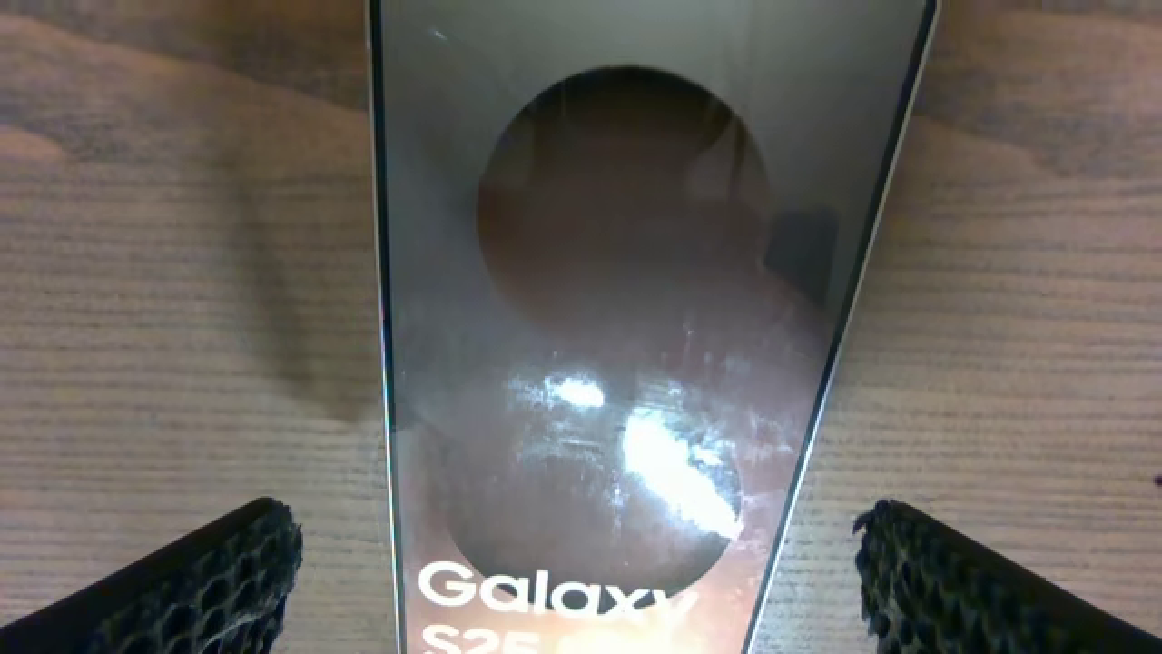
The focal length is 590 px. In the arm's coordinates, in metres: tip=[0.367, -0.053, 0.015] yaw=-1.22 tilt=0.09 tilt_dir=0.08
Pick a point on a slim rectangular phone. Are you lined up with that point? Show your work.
Slim rectangular phone: at (636, 148)
Spot straight below the gripper: (579, 481)
Offset right in the picture ~ 0.008 m
Offset up in the picture ~ 0.060 m
Picture right, in the arm's axes = (cos(yaw), sin(yaw)) = (cos(-1.22), sin(-1.22)) = (0.344, -0.939)
Picture up, in the arm's axes = (-sin(yaw), cos(yaw)) = (0.939, 0.344)
Move = offset right * picture right + offset up * picture up = 0.008 * (0.344, -0.939) + 0.060 * (0.939, 0.344) = (0.059, 0.013) m
New position = tip + move = (0.367, -0.053) + (0.059, 0.013) = (0.426, -0.040) m
Length of the move = sqrt(0.059**2 + 0.013**2) = 0.060 m
Lined up (within 0.02 m)? 0.060 >= 0.02, so no
